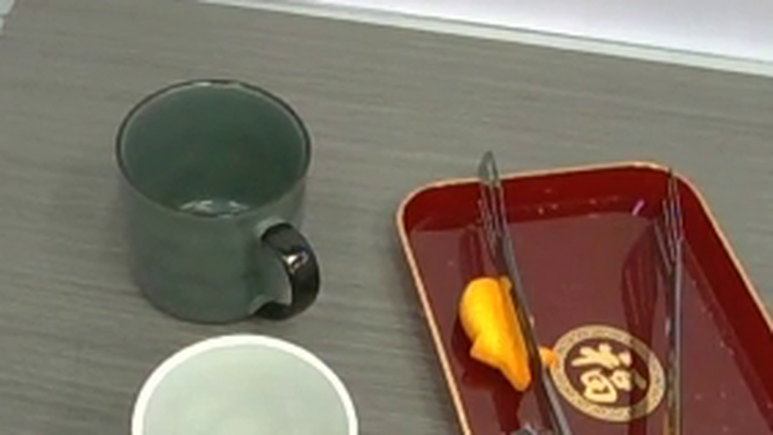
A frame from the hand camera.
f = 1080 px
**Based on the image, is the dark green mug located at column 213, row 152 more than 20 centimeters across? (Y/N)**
N

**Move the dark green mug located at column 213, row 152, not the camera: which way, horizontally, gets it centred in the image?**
right

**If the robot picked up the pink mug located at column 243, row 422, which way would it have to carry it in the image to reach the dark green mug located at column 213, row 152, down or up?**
up

